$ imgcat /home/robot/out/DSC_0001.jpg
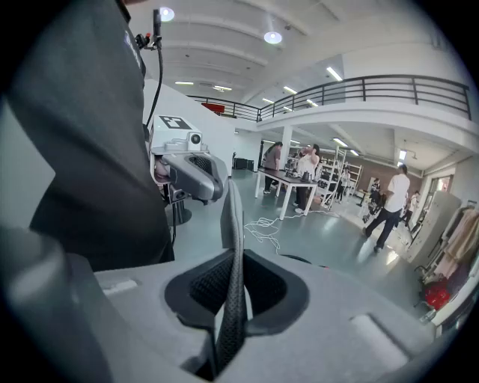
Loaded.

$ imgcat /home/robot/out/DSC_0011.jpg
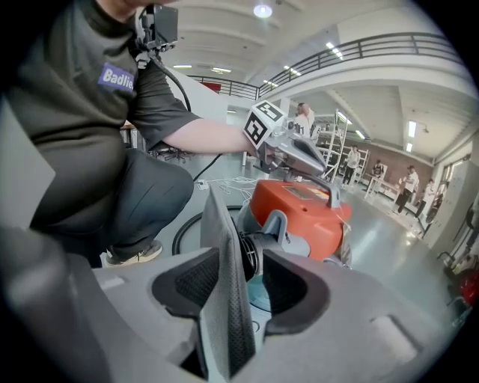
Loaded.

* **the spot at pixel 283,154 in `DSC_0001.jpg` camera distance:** 3.7 metres
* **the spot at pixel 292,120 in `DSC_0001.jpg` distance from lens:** 3.2 metres
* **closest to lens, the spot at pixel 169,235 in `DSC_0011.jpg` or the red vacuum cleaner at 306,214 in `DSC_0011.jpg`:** The red vacuum cleaner at 306,214 in `DSC_0011.jpg`
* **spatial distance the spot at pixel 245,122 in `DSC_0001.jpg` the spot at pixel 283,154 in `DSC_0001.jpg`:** 2.6 metres
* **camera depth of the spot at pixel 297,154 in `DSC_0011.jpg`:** 0.2 metres
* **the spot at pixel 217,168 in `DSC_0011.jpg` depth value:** 1.9 metres
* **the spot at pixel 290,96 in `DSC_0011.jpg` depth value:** 2.7 metres
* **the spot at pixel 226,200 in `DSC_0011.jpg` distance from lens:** 0.9 metres
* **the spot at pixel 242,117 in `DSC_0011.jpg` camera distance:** 5.4 metres
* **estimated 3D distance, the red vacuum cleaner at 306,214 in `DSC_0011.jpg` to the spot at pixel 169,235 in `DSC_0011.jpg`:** 0.6 metres
